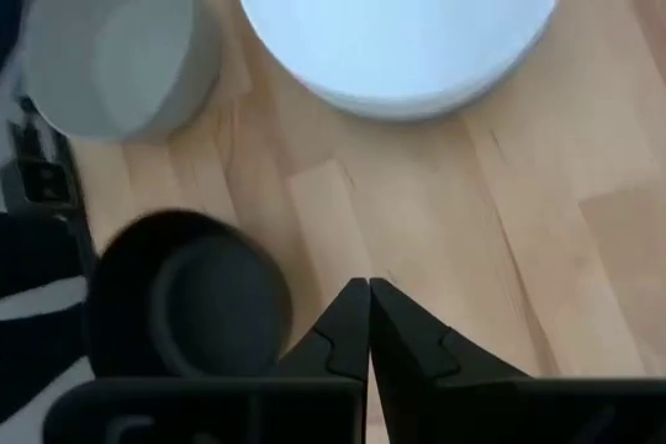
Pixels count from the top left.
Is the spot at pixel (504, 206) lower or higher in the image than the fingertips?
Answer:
higher
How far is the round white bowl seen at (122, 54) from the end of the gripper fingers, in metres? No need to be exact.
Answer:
0.36
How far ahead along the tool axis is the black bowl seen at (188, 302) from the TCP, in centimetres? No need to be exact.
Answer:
19
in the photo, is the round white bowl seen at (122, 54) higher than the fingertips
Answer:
yes
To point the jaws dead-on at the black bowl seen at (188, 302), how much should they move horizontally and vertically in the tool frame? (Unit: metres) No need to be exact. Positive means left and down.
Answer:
0.13, 0.12
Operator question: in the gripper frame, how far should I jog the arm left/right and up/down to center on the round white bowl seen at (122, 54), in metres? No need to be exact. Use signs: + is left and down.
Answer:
0.20, -0.07
